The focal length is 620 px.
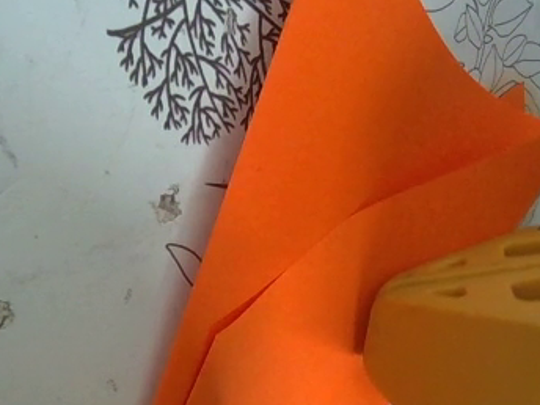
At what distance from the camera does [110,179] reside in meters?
0.075

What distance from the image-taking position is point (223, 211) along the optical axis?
3.34 inches

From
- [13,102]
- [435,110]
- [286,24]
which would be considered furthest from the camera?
[435,110]

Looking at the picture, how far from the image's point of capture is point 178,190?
8.2cm

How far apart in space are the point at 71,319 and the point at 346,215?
0.048 m

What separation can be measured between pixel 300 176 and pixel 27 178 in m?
0.040

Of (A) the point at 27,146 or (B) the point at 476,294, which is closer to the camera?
(A) the point at 27,146

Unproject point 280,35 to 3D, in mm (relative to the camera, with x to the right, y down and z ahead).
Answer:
(1, -24, 92)

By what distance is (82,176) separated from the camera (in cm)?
7.2

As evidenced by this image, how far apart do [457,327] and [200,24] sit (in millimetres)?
56

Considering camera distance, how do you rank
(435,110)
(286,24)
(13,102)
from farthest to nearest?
(435,110)
(286,24)
(13,102)

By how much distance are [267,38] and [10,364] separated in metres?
0.056

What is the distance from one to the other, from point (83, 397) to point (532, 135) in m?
0.111

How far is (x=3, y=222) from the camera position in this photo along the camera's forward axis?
0.216 feet

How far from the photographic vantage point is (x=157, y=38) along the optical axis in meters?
0.078

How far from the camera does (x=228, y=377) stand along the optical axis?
0.089m

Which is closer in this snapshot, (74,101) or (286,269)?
(74,101)

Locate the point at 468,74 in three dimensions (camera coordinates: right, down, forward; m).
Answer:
(0.036, -0.023, 0.120)

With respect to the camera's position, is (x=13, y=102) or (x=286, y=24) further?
(x=286, y=24)

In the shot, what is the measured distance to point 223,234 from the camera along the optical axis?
0.279 feet

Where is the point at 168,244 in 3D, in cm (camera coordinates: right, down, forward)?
(-1.4, 0.6, 8.2)

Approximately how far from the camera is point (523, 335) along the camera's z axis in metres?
0.083
